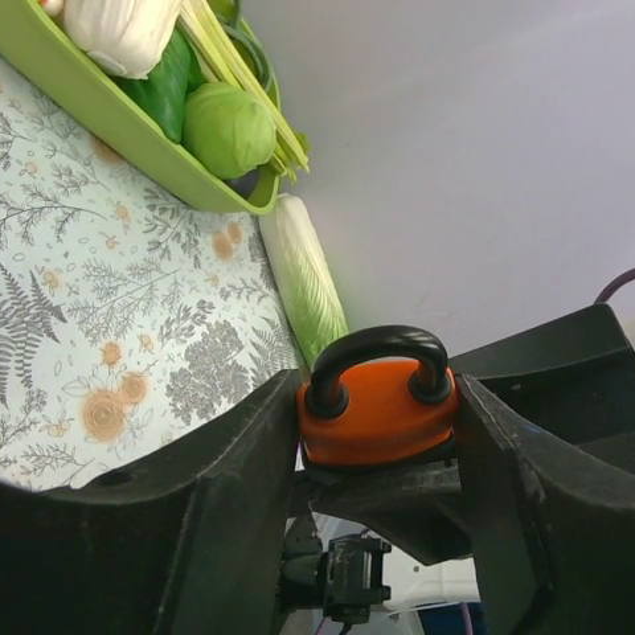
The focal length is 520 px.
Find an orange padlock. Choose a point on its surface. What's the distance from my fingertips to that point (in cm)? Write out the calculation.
Where the fingertips would meet: pixel (376, 385), depth ≈ 14.9 cm
Orange padlock: pixel (372, 410), depth ≈ 13.6 cm
Forward = object depth - fingertip depth = 13.6 - 14.9 = -1.3 cm
Right of the fingertips ≈ -0.1 cm
Down from the fingertips ≈ 0.5 cm
Straight-line distance = √(forward² + right² + down²) = √((-1.3)² + (-0.1)² + 0.5²) = 1.4 cm
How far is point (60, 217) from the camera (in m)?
0.445
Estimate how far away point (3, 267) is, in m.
0.388
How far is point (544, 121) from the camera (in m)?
0.659
